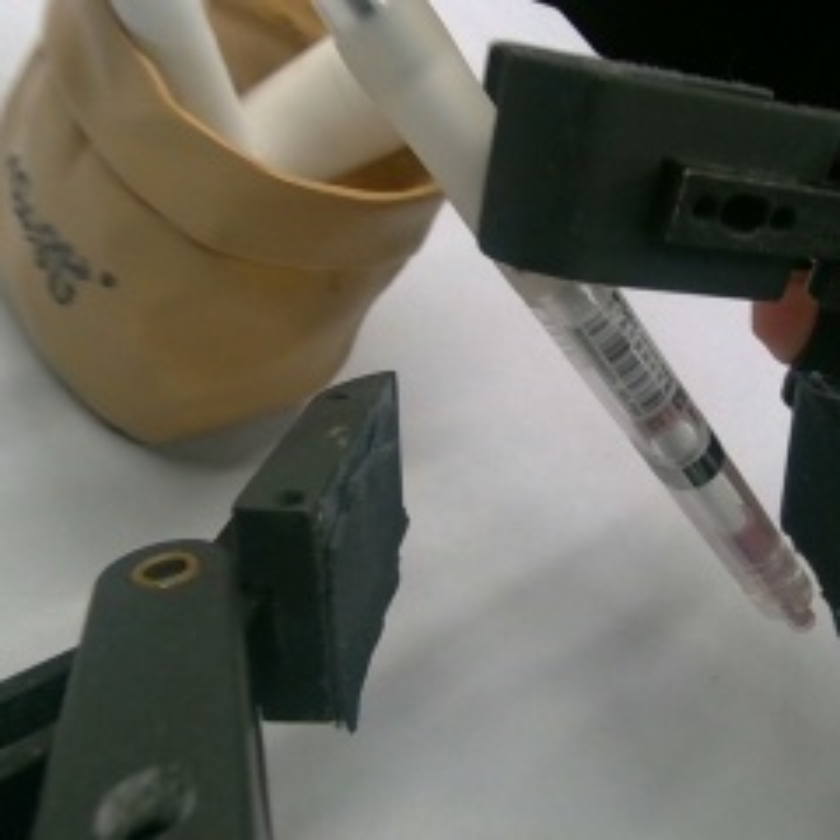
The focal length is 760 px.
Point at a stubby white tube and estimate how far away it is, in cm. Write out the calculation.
Location: (180, 43)
Endpoints: (166, 83), (218, 48)
Size in the image = √((218 - 166)² + (83 - 48)²) = 63 px
Real size ≈ 1.0 cm
Depth = focal length · real size / size in the image = 760 · 1.0 / 63 = 12.1 cm
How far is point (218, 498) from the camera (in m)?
0.167
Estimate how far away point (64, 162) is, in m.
0.130
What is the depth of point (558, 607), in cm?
20.4
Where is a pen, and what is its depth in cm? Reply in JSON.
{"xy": [397, 47], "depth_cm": 8.2}
